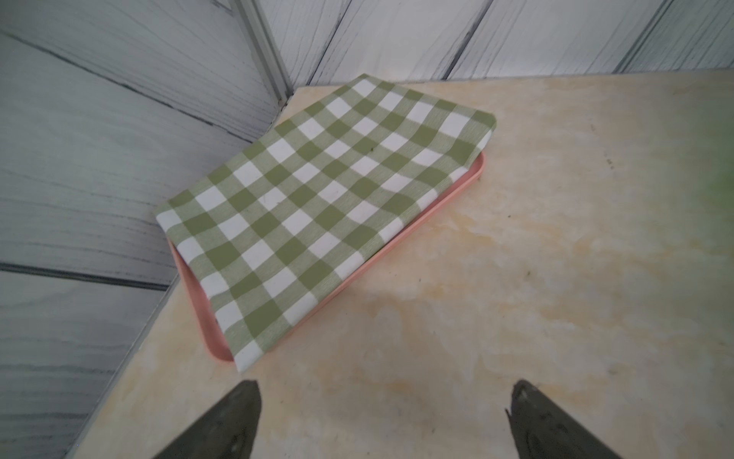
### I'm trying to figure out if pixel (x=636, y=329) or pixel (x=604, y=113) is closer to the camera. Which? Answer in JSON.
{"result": "pixel (x=636, y=329)"}

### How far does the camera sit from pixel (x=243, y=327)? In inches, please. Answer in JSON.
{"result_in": 7.4}

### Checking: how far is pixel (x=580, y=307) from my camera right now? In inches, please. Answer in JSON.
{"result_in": 7.1}

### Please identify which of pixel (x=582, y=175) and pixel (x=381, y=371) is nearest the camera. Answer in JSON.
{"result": "pixel (x=381, y=371)"}

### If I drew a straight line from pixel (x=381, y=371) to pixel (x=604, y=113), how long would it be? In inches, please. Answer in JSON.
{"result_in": 13.6}

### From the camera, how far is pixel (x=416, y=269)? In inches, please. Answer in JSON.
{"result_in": 8.3}

